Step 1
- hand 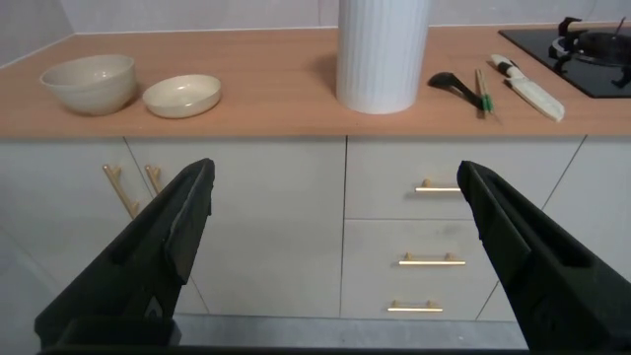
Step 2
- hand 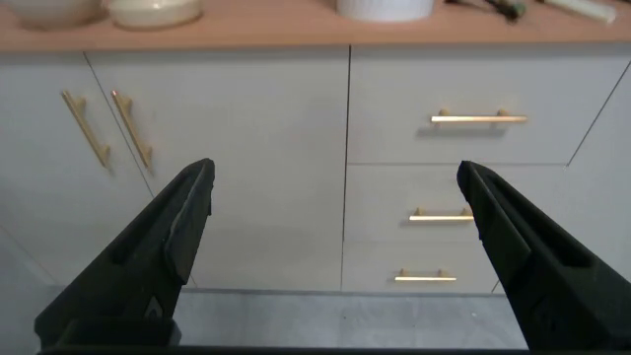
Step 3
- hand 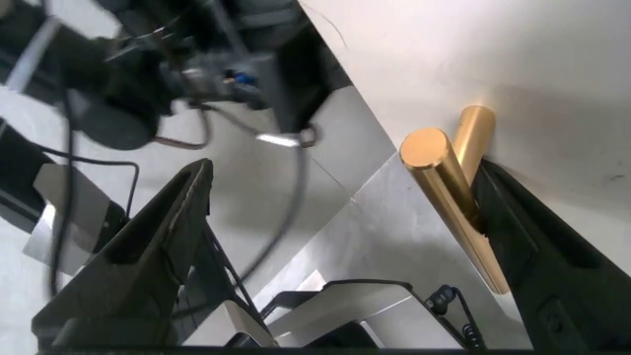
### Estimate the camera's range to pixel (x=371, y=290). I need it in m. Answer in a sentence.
Pixel (x=371, y=290) sits about 0.813 m away.

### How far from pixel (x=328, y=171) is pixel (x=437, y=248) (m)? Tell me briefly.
Straight line: 0.318 m.

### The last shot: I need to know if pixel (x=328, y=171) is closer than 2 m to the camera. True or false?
True

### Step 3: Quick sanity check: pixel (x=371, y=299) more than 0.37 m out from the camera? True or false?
True

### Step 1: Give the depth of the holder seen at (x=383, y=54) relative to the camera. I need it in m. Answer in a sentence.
It's roughly 0.429 m from the lens.

